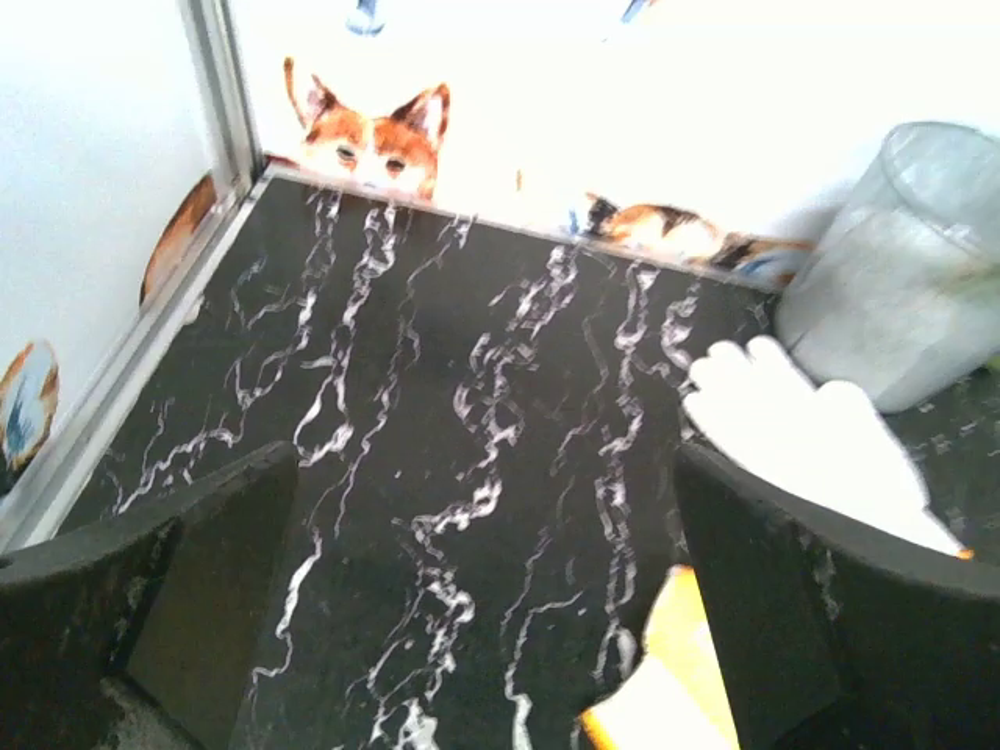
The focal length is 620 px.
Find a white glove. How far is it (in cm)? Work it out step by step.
Pixel: (821, 444)
Opposite edges: (691, 366), (926, 499)
Apparent span = sqrt((926 - 691)^2 + (499 - 366)^2) = 270 px
True span ≈ 19.3 cm
Depth = focal length * true span / apparent span = 620 * 19.3 / 270 = 44.3 cm
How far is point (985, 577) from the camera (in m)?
0.07
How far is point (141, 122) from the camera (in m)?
0.45
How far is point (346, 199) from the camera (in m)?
0.55
